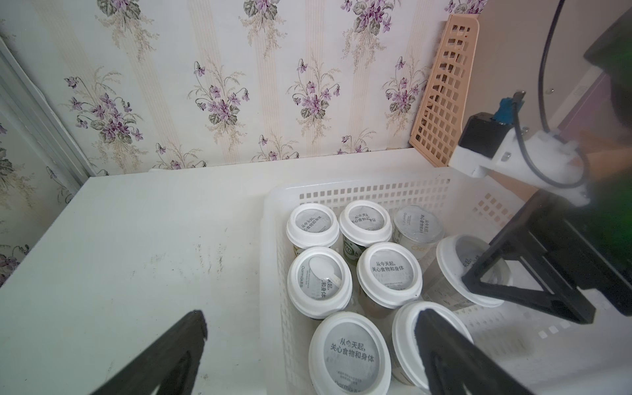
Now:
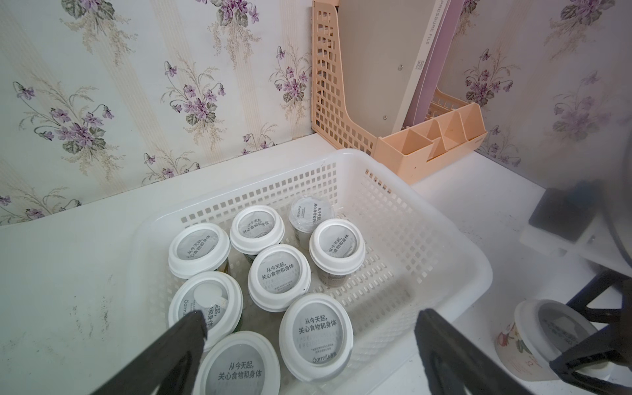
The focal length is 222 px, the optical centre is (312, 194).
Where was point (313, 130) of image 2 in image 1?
[410, 144]
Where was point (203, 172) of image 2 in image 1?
[301, 161]
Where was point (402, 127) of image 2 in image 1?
hidden
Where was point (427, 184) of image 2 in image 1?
hidden
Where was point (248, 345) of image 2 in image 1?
[362, 327]
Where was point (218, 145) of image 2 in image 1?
[319, 141]
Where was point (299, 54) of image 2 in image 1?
[418, 67]
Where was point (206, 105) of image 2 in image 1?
[321, 102]
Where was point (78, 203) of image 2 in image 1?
[204, 165]
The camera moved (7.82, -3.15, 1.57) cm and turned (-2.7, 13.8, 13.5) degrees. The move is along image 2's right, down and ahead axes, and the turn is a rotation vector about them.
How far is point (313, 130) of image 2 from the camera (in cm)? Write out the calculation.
In image 1: (410, 144)
Lens distortion: small
With the camera's turn undone = (410, 144) rotated by (2.7, -13.8, -13.5) degrees = (338, 122)
Disparity in x = 338 − 313 = 25 px
Pixels from centre = 338 − 312 = 26 px
Depth = (focal length × move right − pixels from centre × move ahead) ÷ disparity = (222 × 7.82 − 26 × 1.57) ÷ 25 = (1736.04 − 40.82) ÷ 25 = 1695.22 ÷ 25 = 67.8 cm
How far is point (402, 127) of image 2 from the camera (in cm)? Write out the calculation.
In image 1: hidden, so can't triangulate
Depth by eye ≈ 47.1 cm
